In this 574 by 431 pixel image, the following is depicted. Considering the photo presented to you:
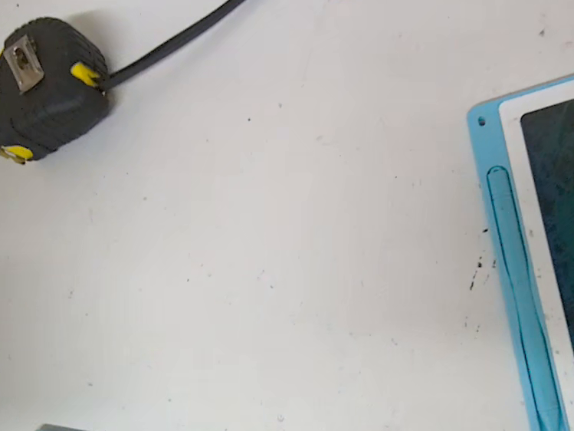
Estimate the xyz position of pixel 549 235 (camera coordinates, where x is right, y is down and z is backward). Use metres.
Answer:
(0.121, 0.008, -0.222)

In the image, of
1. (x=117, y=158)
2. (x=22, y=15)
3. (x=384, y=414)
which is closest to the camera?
(x=384, y=414)

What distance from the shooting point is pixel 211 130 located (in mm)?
325

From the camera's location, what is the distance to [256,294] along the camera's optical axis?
11.08 inches

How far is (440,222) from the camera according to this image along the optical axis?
0.821 feet

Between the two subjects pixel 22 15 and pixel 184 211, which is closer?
pixel 184 211

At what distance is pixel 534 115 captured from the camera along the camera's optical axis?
244 mm

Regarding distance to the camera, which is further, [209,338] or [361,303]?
[209,338]

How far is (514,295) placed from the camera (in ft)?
0.721

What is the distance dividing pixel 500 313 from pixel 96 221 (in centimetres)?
24.5

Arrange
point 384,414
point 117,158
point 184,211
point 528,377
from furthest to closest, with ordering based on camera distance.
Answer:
1. point 117,158
2. point 184,211
3. point 384,414
4. point 528,377

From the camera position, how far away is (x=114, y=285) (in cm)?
32.0

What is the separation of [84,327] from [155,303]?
49mm

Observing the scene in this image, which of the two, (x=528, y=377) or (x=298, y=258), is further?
(x=298, y=258)

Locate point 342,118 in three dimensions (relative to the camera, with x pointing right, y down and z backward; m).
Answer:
(0.033, -0.048, -0.291)

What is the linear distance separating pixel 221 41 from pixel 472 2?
151mm

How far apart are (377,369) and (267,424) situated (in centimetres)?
6.3

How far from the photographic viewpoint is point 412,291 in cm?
24.6

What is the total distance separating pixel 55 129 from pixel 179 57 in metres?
0.085

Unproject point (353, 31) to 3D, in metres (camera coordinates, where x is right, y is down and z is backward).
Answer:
(0.040, -0.095, -0.304)

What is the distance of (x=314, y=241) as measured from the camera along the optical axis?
0.277 m

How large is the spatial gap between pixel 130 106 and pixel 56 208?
0.077 metres

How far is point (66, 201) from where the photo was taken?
0.355m
